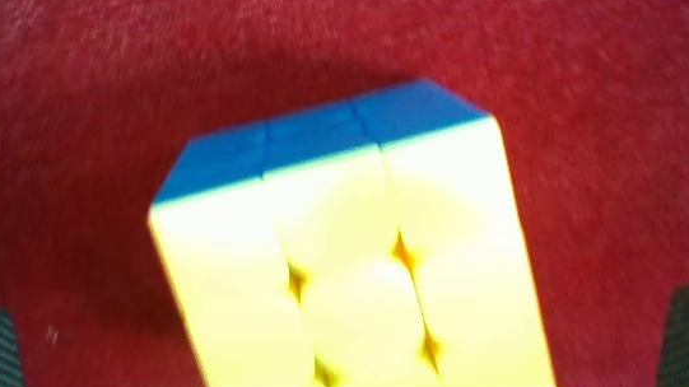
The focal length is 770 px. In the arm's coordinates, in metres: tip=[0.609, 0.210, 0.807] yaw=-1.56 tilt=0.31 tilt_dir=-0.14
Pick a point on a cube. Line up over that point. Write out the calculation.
Cube: pixel (340, 241)
Spot straight below the gripper: (338, 341)
Gap right in the image ≈ 0.000 m
Gap up in the image ≈ 0.017 m
Image right, in the arm's axes = (cos(yaw), sin(yaw)) = (cos(-1.56), sin(-1.56)) = (0.011, -1.000)
Image up, in the arm's axes = (-sin(yaw), cos(yaw)) = (1.000, 0.011)
Move = gap right × image right + gap up × image up = 0.000 × (0.011, -1.000) + 0.017 × (1.000, 0.011) = (0.017, 0.000) m
Target = tip + move = (0.609, 0.210) + (0.017, 0.000) = (0.626, 0.210) m
Distance to move = √(0.017² + 0.000²) = 0.017 m
Lined up before the move (within 0.02 m)? 0.017 < 0.02, so yes
